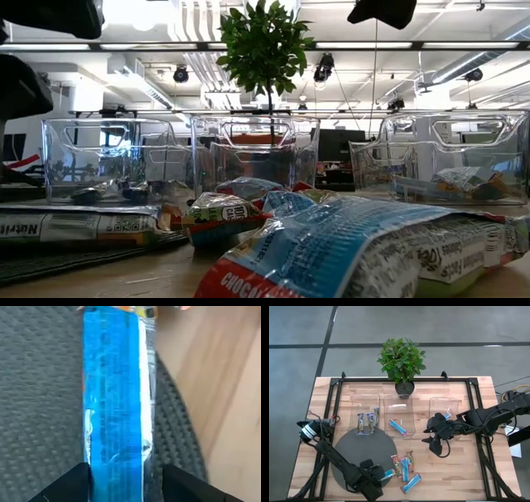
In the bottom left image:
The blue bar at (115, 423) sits 2.5 centimeters from the gripper's fingertips.
